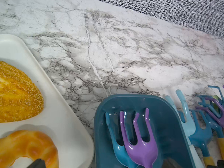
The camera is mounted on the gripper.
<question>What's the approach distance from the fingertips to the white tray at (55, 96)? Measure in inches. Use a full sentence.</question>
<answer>The along-axis distance from the fingertips to the white tray at (55, 96) works out to 6.1 in.</answer>
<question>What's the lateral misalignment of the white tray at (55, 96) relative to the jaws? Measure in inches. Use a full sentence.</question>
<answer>The left/right gap between the gripper fingers and the white tray at (55, 96) measures 3.6 in left.</answer>
